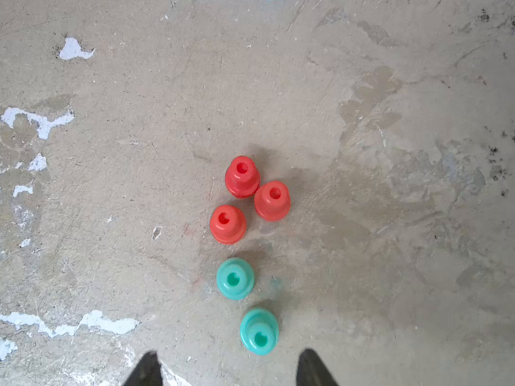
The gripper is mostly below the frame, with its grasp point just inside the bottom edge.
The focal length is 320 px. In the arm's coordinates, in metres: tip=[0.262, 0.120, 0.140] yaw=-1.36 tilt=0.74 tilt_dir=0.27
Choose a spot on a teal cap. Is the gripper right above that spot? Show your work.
Teal cap: pixel (258, 323)
Going straight down, the gripper lands at: (237, 322)
Error right in the picture ≈ 0.014 m
Error up in the picture ≈ 0.003 m
Picture right, in the arm's axes = (cos(yaw), sin(yaw)) = (cos(-1.36), sin(-1.36)) = (0.209, -0.978)
Picture up, in the arm's axes = (-sin(yaw), cos(yaw)) = (0.978, 0.209)
Move = error right × picture right + error up × picture up = 0.014 × (0.209, -0.978) + 0.003 × (0.978, 0.209) = (0.006, -0.013) m
Goal = tip + move = (0.262, 0.120) + (0.006, -0.013) = (0.268, 0.107) m
Distance to move = √(0.006² + (-0.013)²) = 0.014 m
Lined up (within 0.02 m)? 0.014 < 0.02, so yes
